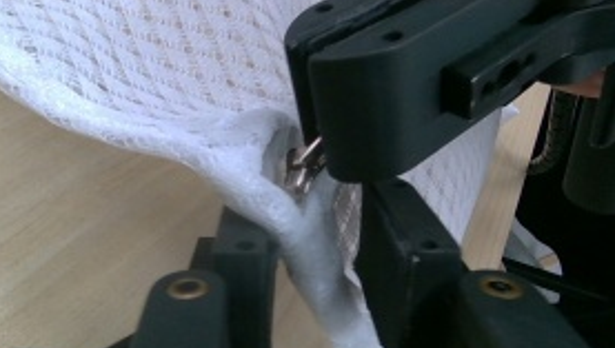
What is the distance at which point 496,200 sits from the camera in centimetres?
29.5

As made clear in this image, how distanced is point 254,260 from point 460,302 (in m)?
0.030

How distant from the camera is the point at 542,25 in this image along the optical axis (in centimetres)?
7.7

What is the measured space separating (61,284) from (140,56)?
71 millimetres

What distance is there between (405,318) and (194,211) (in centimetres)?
9.0

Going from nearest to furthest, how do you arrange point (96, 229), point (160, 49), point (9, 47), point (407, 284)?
1. point (407, 284)
2. point (9, 47)
3. point (96, 229)
4. point (160, 49)

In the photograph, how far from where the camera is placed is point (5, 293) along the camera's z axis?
103mm

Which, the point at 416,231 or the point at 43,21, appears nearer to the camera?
the point at 416,231

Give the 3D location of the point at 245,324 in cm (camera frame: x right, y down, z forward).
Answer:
(-1.0, 2.3, 7.3)

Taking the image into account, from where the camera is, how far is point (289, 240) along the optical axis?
0.278ft

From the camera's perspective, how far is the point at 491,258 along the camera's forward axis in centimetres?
26.5

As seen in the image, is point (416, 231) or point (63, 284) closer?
point (416, 231)

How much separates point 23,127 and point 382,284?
0.100 metres

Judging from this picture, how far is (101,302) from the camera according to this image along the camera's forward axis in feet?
0.381

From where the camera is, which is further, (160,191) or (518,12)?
(160,191)

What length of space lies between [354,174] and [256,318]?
0.028 metres

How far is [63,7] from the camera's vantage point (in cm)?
12.4

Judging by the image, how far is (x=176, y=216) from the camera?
0.461ft

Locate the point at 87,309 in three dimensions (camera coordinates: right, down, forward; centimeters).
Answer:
(-5.4, 3.3, 11.3)

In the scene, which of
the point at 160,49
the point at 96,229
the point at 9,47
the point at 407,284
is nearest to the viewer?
the point at 407,284

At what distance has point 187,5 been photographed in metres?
0.163

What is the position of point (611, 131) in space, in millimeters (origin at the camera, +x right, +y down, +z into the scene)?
(65, -9, 108)
